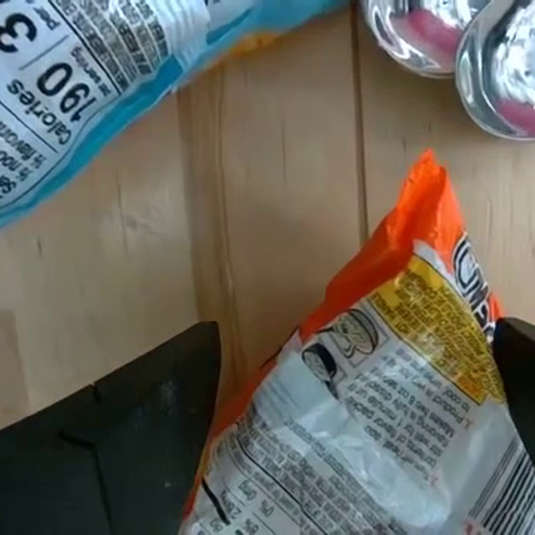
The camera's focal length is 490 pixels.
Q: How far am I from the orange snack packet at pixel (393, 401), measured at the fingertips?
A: Roughly 0.015 metres
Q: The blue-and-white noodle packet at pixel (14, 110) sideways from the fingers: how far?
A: Left: 0.055 metres
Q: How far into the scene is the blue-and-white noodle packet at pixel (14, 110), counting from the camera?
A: Roughly 0.069 metres
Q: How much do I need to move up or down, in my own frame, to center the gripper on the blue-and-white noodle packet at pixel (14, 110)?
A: Up: 0.053 metres
